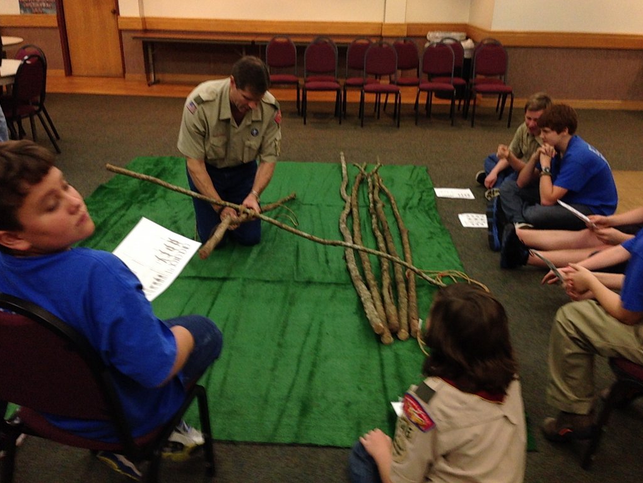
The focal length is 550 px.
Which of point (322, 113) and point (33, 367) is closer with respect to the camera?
point (33, 367)

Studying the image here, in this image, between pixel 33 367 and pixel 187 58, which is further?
pixel 187 58

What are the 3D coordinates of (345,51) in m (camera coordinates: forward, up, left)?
(8.40, 2.91, -0.37)

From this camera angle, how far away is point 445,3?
27.6 feet

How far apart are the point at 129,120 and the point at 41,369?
588 centimetres

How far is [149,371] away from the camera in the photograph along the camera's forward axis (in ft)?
4.10

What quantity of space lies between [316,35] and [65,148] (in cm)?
446

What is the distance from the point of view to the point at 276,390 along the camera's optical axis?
230 cm

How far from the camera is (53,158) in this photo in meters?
1.22

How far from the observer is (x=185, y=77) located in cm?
890

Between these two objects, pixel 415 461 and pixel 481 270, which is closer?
pixel 415 461

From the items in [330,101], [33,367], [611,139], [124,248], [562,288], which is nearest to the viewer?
[33,367]

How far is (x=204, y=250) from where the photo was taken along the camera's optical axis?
2654 mm

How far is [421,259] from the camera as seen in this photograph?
3397 millimetres

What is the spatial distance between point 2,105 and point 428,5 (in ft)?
20.3

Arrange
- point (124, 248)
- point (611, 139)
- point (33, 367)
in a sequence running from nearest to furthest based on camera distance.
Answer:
point (33, 367) → point (124, 248) → point (611, 139)

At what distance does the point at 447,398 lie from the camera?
1285mm

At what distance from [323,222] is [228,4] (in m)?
6.02

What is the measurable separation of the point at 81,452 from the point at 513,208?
9.31ft

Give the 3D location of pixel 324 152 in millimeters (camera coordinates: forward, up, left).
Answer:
(5574, 904, -26)

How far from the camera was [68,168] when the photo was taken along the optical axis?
489 cm

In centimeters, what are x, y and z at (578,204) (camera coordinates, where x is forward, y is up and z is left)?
(322, 22, -151)

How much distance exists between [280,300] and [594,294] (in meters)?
1.54
